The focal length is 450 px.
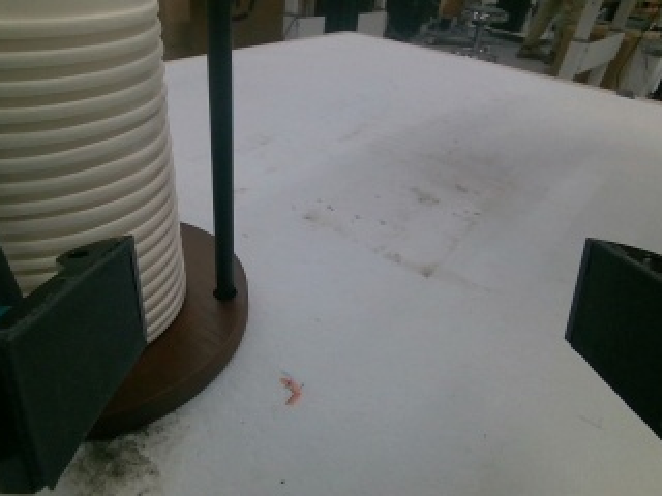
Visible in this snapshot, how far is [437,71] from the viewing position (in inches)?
21.21

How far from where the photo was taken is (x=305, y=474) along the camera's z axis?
0.128m

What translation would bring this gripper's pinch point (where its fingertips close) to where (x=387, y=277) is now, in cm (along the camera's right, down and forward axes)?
(2.0, 0.6, 9.2)

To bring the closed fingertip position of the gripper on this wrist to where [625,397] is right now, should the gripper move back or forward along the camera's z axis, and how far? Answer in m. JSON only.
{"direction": "back", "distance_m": 0.032}

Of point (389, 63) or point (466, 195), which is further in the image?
point (389, 63)

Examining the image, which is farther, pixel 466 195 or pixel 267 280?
pixel 466 195

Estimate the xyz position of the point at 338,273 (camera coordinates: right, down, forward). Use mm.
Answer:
(3, 12, 205)

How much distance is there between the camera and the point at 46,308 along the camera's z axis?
60 mm

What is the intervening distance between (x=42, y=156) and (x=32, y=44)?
0.023 m

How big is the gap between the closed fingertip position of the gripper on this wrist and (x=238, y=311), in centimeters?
6.6

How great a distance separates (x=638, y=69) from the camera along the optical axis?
264.9 centimetres

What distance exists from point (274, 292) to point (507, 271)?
0.114 m

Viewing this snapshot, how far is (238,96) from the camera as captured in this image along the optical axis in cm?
39.2

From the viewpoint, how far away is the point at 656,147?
39.7cm

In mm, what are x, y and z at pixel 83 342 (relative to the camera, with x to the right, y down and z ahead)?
(-38, 15, 68)

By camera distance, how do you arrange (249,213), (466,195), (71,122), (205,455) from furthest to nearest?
(466,195), (249,213), (205,455), (71,122)

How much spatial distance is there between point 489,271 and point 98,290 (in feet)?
0.609

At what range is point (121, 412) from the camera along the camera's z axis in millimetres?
126

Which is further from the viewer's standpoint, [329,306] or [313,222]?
[313,222]

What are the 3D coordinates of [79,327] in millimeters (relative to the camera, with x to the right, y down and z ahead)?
(-38, 12, 67)

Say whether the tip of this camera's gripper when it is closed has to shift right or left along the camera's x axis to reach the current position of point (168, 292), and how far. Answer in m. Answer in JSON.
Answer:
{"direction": "left", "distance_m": 0.059}

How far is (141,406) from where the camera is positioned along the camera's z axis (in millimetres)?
130

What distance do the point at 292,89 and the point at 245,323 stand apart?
0.312 m

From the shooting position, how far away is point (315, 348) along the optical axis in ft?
0.549

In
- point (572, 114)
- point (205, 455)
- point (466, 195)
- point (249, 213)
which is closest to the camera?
point (205, 455)

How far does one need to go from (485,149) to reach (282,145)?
15.6 centimetres

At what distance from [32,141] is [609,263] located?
120mm
